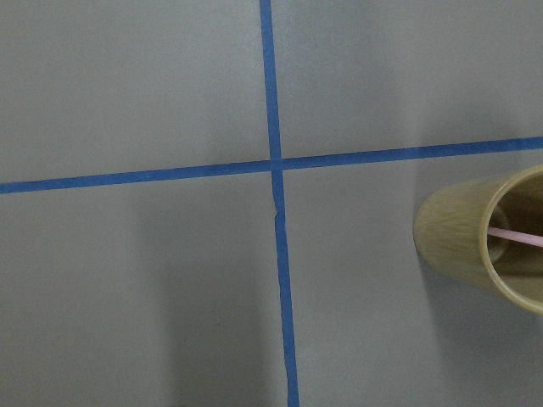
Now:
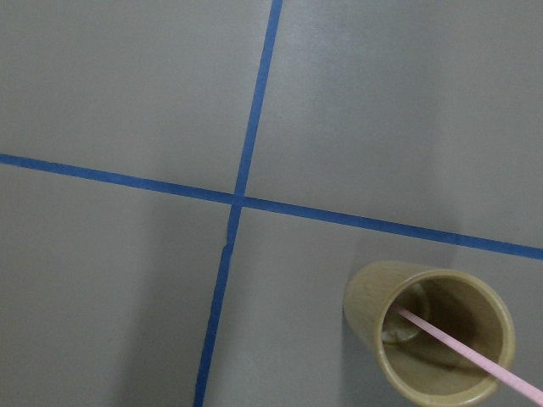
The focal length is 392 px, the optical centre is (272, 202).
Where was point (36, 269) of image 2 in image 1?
[91, 289]
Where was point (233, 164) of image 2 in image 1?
[262, 128]
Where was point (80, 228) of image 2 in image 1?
[123, 236]
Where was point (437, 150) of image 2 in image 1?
[473, 55]
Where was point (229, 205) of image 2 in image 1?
[269, 172]
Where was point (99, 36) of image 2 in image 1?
[86, 33]
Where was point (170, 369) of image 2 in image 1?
[255, 353]
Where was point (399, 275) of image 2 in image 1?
[485, 187]
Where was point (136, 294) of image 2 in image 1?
[199, 288]
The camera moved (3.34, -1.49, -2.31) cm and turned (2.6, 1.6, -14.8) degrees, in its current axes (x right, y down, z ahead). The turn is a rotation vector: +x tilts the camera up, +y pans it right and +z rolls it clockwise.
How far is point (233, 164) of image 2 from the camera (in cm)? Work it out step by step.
Same point in image 1: (262, 128)
Lens distortion: small
With the camera's turn undone = (262, 128) rotated by (-2.6, -1.6, 14.8) degrees = (268, 145)
Parallax in x = 268 - 233 = 35 px
Pixels from centre = 268 - 272 = -4 px
Depth = (focal length * move right - pixels from centre * move ahead) / parallax = (392 * 3.34 - (-4) * (-2.31)) / 35 = (1309.28 - 9.24) / 35 = 1300.04 / 35 = 37.1 cm
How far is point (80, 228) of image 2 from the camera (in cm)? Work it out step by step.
Same point in image 1: (123, 236)
Lens distortion: small
With the camera's turn undone = (123, 236) rotated by (-2.6, -1.6, 14.8) degrees = (104, 213)
Parallax in x = 104 - 80 = 24 px
Pixels from centre = 104 - 272 = -168 px
Depth = (focal length * move right - pixels from centre * move ahead) / parallax = (392 * 3.34 - (-168) * (-2.31)) / 24 = (1309.28 - 388.08) / 24 = 921.2 / 24 = 38.4 cm
